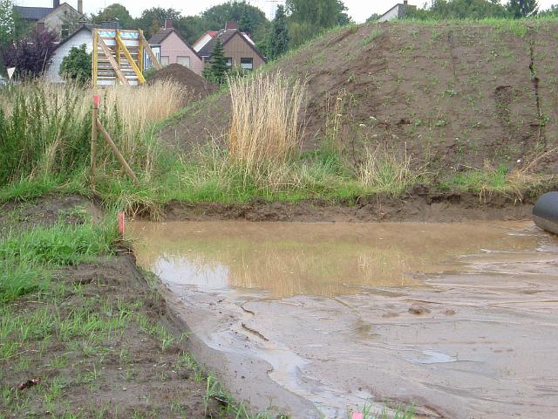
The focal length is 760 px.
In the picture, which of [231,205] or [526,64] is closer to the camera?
[231,205]

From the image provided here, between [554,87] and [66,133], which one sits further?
[554,87]

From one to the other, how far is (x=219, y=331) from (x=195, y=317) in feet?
1.55

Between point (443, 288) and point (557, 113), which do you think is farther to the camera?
point (557, 113)

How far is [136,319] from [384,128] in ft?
33.1

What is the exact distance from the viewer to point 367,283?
28.0ft

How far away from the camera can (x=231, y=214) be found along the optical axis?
12.4 m

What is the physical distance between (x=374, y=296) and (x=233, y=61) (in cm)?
5263

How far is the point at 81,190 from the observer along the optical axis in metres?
11.3

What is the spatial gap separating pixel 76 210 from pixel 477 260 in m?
5.13

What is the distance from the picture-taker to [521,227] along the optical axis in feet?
39.9

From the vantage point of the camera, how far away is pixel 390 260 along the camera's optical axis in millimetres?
9820

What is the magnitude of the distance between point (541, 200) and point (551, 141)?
3772 millimetres

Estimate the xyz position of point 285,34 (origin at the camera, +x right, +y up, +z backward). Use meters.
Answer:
(0.50, 13.24, -57.78)

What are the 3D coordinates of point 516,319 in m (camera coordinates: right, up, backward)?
(2.17, -1.01, -6.97)

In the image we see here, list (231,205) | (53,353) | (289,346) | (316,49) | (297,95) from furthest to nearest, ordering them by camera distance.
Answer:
(316,49)
(297,95)
(231,205)
(289,346)
(53,353)

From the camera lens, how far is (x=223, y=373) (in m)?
5.59

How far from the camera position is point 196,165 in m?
13.5

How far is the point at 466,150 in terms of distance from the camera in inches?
573

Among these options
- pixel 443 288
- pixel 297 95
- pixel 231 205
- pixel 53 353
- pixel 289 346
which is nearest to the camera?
pixel 53 353

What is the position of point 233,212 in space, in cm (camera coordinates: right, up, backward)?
(-74, -5, -1238)

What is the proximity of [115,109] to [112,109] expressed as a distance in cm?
129

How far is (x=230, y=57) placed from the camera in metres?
59.7
